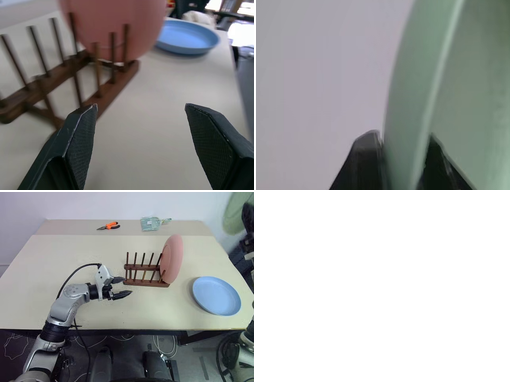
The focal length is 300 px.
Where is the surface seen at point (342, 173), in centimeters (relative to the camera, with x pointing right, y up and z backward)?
(-1.0, -1.8, -6.8)

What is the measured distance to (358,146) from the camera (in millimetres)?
77

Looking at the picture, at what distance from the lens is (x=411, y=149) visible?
0.065 meters

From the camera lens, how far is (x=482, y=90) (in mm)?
171

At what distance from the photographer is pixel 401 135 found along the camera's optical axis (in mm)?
68

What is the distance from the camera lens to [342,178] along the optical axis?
0.066 metres

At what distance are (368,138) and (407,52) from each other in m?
0.026

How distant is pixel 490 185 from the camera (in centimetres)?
19.0

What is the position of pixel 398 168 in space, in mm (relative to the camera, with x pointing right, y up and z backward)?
(4, -17, -66)

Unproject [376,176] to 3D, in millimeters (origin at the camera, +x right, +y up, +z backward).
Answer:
(-1, -18, -64)

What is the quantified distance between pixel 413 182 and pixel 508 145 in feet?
0.515

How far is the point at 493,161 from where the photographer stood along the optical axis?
193 mm

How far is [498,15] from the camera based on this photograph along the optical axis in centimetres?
16.3

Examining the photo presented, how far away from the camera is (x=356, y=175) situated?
0.065 metres
